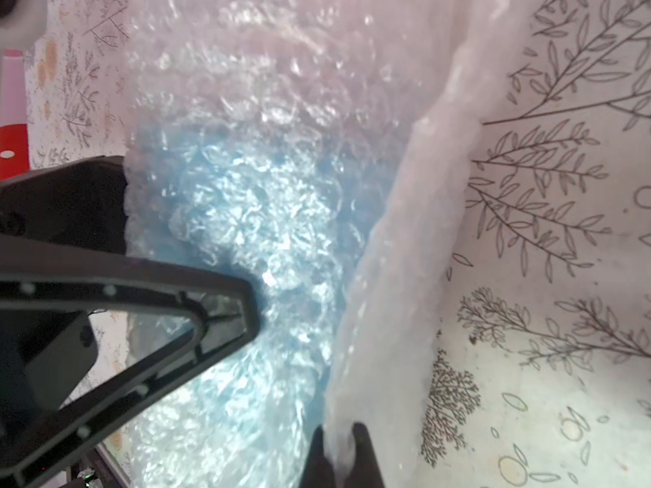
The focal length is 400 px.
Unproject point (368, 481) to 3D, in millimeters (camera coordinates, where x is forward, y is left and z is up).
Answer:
(77, -8, -42)

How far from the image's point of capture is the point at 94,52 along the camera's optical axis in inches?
13.40

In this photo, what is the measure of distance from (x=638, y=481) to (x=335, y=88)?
5.22 inches

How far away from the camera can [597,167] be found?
0.107 metres

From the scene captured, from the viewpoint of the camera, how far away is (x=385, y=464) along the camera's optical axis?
5.49 inches

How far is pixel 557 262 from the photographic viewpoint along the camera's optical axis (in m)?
0.117

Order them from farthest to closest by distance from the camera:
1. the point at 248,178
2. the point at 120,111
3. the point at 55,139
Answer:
1. the point at 55,139
2. the point at 120,111
3. the point at 248,178

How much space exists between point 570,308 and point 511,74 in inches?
2.69

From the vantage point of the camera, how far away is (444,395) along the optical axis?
0.148 metres

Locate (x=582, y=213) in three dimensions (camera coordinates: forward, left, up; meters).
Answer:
(0.111, -0.074, 0.008)

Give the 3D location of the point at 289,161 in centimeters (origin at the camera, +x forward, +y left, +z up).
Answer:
(11.2, 1.0, 2.2)

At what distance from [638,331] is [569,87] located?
0.066 metres

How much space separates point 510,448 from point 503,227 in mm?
69

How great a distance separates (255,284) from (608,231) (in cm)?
10.3

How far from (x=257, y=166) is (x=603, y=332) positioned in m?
0.108

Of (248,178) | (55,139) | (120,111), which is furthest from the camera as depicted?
(55,139)

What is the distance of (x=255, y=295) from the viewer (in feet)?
0.408

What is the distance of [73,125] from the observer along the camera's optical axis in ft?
1.292

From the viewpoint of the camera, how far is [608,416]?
0.112m

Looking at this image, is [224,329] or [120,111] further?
[120,111]

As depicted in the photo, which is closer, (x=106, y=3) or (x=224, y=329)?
(x=224, y=329)

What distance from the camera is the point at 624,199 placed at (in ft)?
0.341

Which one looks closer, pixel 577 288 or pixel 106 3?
pixel 577 288
